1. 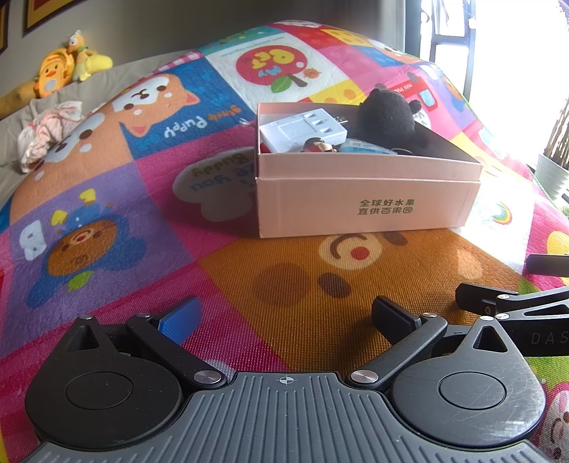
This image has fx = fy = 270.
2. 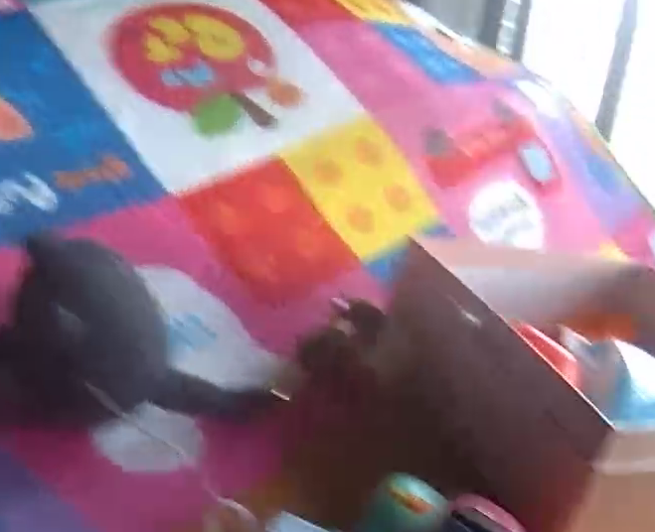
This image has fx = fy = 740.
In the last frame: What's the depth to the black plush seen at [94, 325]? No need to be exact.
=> 282mm
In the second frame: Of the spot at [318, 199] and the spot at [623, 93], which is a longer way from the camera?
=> the spot at [623, 93]
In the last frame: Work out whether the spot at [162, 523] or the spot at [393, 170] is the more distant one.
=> the spot at [393, 170]
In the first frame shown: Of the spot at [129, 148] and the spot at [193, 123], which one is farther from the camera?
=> the spot at [193, 123]
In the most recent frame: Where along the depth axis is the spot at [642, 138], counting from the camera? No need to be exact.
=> 2862mm
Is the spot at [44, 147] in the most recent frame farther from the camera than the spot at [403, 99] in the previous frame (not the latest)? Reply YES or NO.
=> YES
